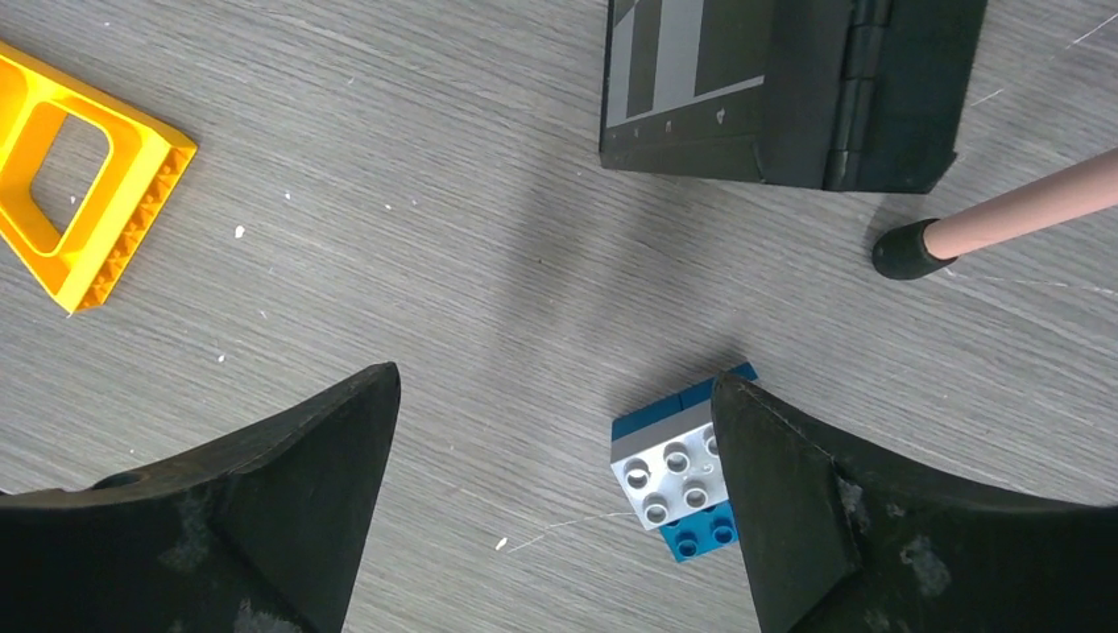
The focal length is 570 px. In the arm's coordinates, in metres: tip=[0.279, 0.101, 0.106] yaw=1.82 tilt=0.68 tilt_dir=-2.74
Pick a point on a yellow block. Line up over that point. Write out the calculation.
Yellow block: pixel (75, 260)
Spot straight below the gripper: (582, 313)
Offset right in the picture: about -0.220 m
Offset up in the picture: about 0.020 m
Picture right, in the arm's axes = (cos(yaw), sin(yaw)) = (cos(1.82), sin(1.82)) = (-0.247, 0.969)
Picture up, in the arm's axes = (-sin(yaw), cos(yaw)) = (-0.969, -0.247)
Move = offset right * picture right + offset up * picture up = -0.220 * (-0.247, 0.969) + 0.020 * (-0.969, -0.247) = (0.035, -0.218) m
Target = tip + move = (0.279, 0.101) + (0.035, -0.218) = (0.314, -0.117) m
Length of the move = sqrt(0.035^2 + (-0.218)^2) = 0.221 m
Lined up already (within 0.02 m)? 0.221 >= 0.02, so no
